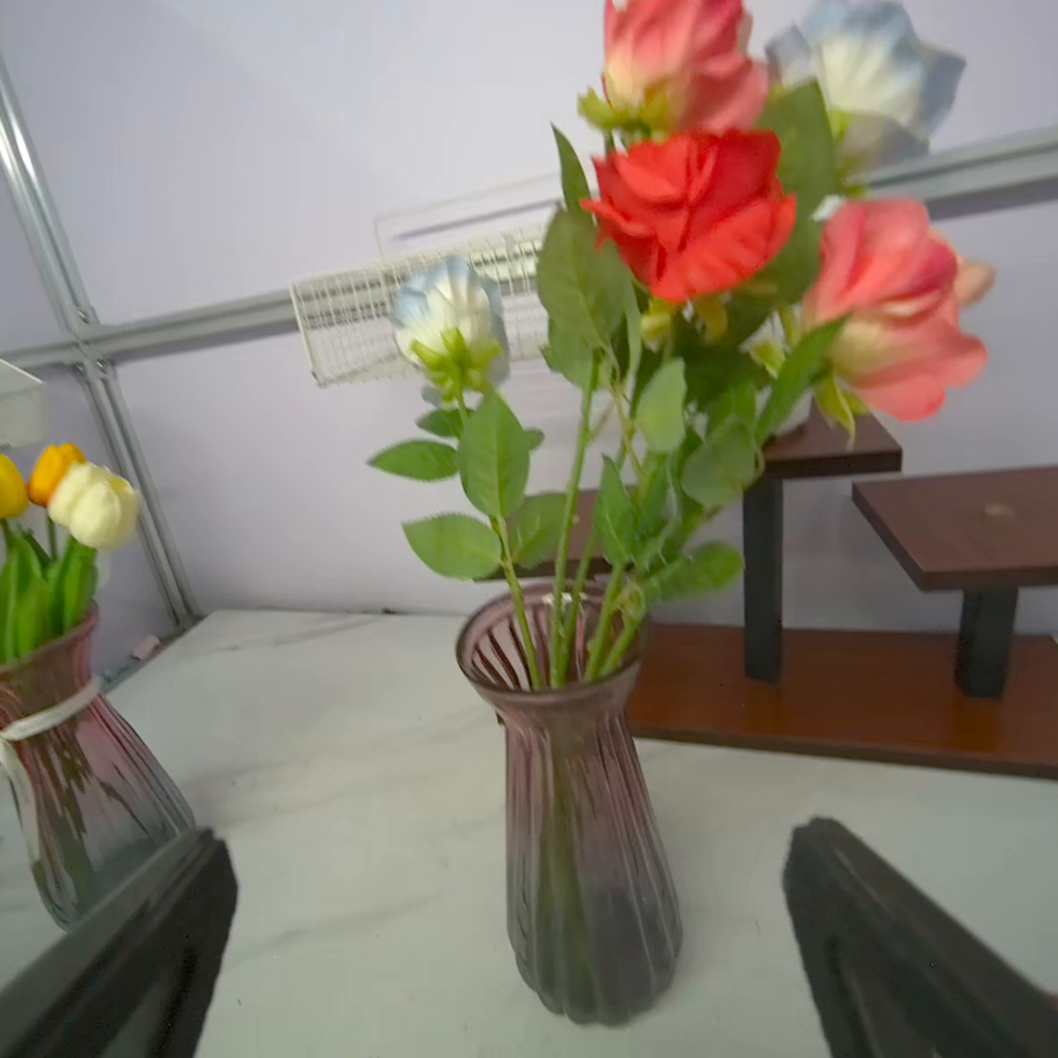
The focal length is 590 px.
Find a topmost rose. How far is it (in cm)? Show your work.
Pixel: (674, 55)
Opposite edges: (605, 66), (762, 66)
Size in the image = 762 - 605 = 157 px
Actual size ~ 6.7 cm
Distance from the camera = focal length * actual size / size in the image = 590 * 6.7 / 157 = 25.2 cm
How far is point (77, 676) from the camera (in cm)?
40.7
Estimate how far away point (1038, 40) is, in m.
0.408
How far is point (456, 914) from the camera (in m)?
0.405
